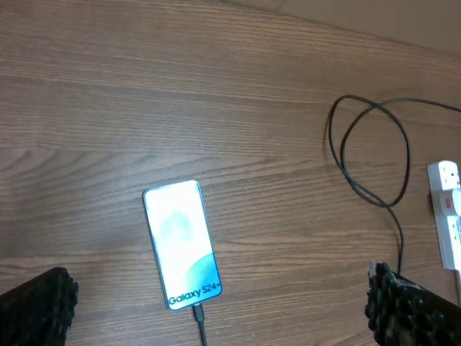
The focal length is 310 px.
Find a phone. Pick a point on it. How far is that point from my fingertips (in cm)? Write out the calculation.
Where the fingertips would meet: at (221, 284), depth ≈ 9.5 cm
Phone: at (173, 201), depth ≈ 41.2 cm
Forward = object depth − fingertip depth = 41.2 − 9.5 = 31.7 cm
Right of the fingertips ≈ -6.7 cm
Down from the fingertips ≈ 0.3 cm
Distance = √(forward² + right² + down²) = √(31.7² + (-6.7)² + 0.3²) = 32.4 cm
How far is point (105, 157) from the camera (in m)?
0.40
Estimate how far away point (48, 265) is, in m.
0.36
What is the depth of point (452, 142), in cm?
66.6
